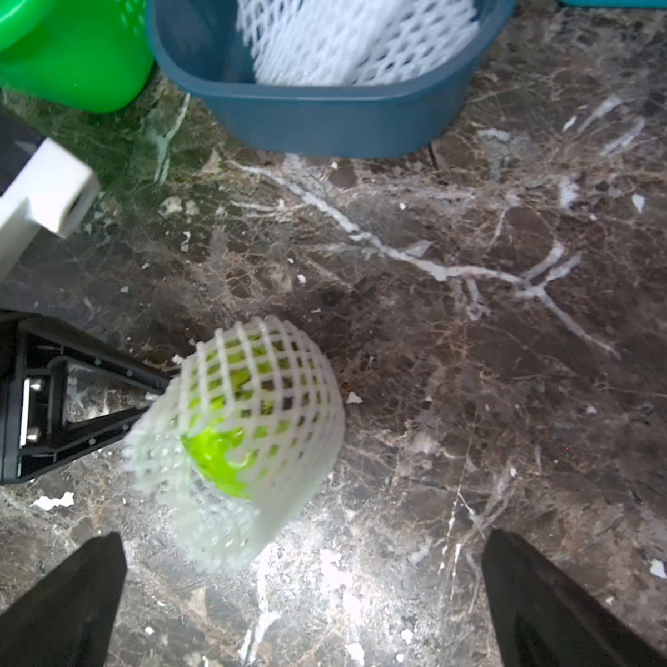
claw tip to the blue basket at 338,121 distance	16.3 cm
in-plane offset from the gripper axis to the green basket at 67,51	left by 12.4 cm, up by 12.8 cm
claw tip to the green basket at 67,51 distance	25.1 cm
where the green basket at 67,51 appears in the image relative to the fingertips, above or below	above
